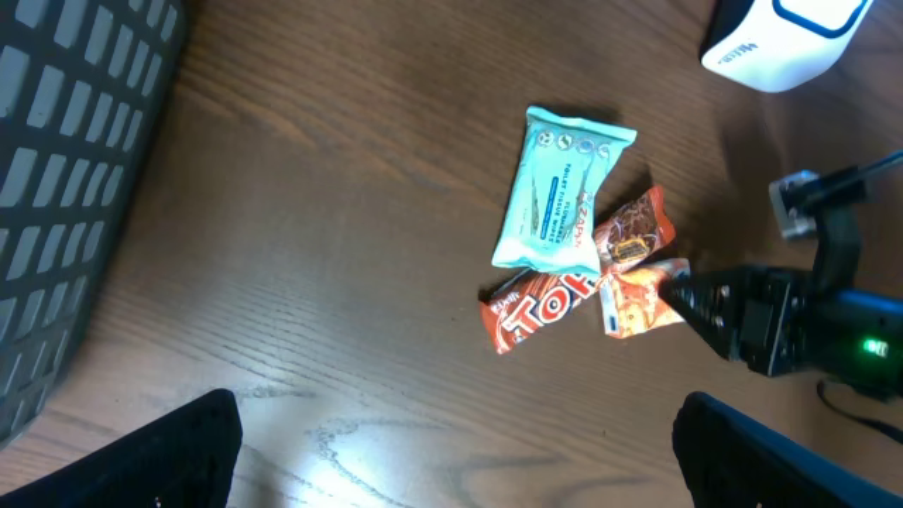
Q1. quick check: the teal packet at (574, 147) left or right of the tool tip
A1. Should be right.

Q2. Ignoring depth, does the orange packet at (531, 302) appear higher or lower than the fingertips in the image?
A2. In the image, the orange packet at (531, 302) appears higher than the fingertips.

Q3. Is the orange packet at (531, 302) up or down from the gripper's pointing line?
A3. You'd move down.

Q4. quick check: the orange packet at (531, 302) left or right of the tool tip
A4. Should be right.

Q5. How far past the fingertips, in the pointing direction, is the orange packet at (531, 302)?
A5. 23.7 centimetres more.

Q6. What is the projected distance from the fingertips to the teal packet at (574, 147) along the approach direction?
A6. It's 27.6 centimetres.

